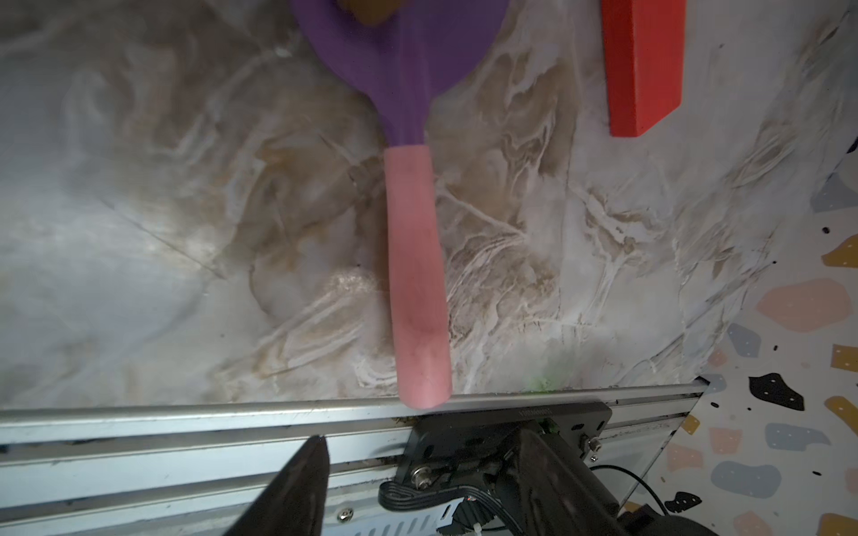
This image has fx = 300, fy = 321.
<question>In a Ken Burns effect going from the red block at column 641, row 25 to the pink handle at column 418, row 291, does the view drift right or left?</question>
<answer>Left</answer>
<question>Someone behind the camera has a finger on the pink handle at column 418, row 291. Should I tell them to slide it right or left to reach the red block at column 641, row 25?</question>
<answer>Right</answer>
